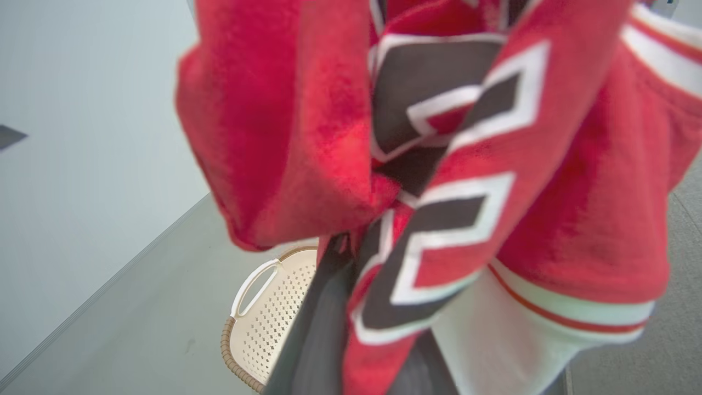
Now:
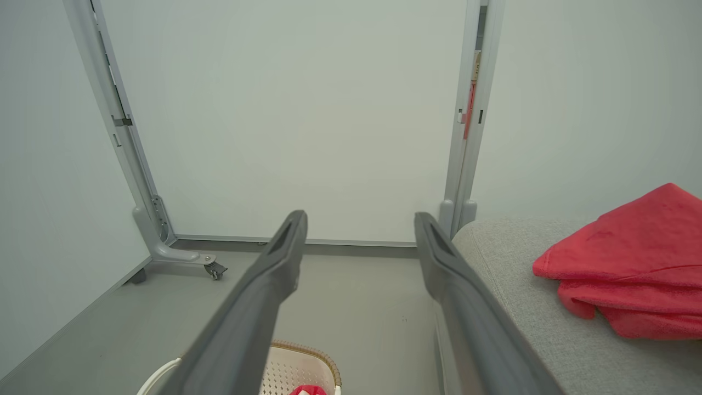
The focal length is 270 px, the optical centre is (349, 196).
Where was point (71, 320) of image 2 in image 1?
[183, 213]
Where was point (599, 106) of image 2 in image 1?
out of view
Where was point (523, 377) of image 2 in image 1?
on the gripper
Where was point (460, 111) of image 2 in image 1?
out of view
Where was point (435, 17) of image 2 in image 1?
out of view
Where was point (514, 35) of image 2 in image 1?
out of view
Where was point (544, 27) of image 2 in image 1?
out of view
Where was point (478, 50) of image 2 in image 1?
out of view
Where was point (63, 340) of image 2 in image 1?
[179, 230]
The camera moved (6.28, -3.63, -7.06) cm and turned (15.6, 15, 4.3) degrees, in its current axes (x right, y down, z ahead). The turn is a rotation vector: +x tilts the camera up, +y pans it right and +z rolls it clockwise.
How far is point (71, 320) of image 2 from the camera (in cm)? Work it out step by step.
Match in image 1: (183, 213)
Lens distortion: too large to triangulate
Estimated depth ~ 60.9 cm
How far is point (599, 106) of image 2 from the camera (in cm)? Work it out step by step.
Match in image 1: out of view, so can't triangulate
Estimated depth ~ 66.0 cm
